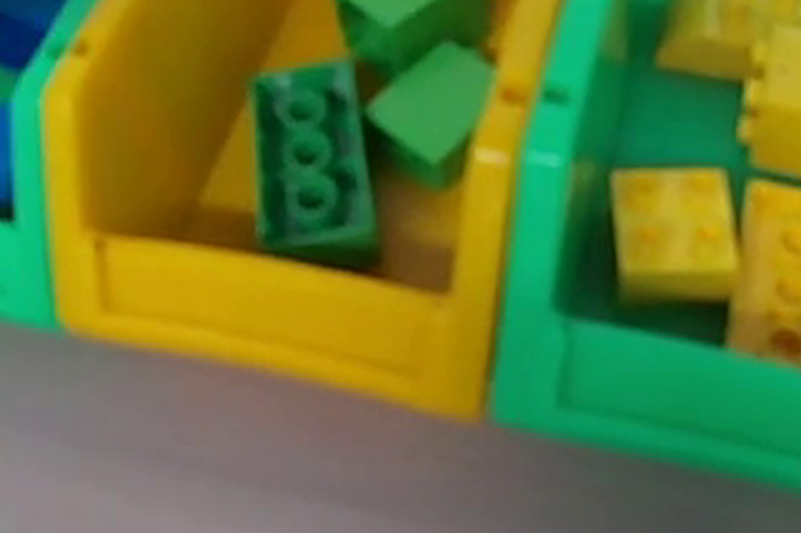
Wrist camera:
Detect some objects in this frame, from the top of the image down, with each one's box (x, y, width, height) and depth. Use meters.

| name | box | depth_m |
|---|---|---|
| green toy brick | [368, 43, 125, 145] | 0.297 |
| green toy brick | [253, 60, 125, 205] | 0.286 |
| yellow toy brick | [611, 168, 127, 135] | 0.270 |

